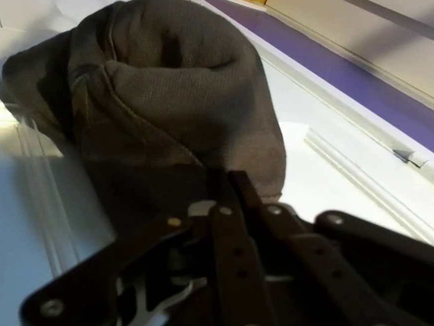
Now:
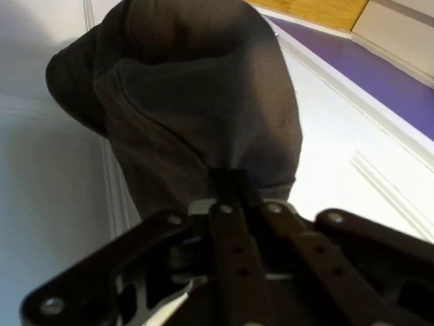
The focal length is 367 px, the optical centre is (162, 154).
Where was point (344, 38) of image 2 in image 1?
[260, 11]
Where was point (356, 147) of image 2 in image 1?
[309, 124]
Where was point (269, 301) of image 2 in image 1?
on the gripper
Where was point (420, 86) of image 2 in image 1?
[336, 57]
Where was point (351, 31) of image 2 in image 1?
[265, 4]
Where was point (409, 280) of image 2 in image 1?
on the gripper
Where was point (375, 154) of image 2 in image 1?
[327, 131]
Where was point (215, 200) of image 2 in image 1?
on the gripper
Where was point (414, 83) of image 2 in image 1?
[330, 55]
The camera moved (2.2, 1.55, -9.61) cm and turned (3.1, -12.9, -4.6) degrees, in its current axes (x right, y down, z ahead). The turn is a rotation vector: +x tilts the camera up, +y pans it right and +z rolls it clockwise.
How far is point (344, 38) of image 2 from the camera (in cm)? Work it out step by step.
Match in image 1: (260, 11)
Lens distortion: small
Without the rotation = (260, 11) rotated by (-3.1, 12.9, 4.6) degrees = (365, 33)
Disparity in x = 365 − 344 = 21 px
Pixels from centre = 365 − 162 = 203 px
Depth = (focal length × move right − pixels from centre × move ahead) / disparity = (367 × 2.2 − 203 × (-9.61)) / 21 = (807.4 − (-1950.83)) / 21 = 2758.23 / 21 = 131.3 cm
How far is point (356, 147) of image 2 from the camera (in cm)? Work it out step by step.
Match in image 1: (309, 124)
Lens distortion: small
Without the rotation = (309, 124) rotated by (-3.1, 12.9, 4.6) degrees = (417, 158)
Disparity in x = 417 − 356 = 61 px
Pixels from centre = 417 − 162 = 255 px
Depth = (focal length × move right − pixels from centre × move ahead) / disparity = (367 × 2.2 − 255 × (-9.61)) / 61 = (807.4 − (-2450.55)) / 61 = 3257.95 / 61 = 53.4 cm
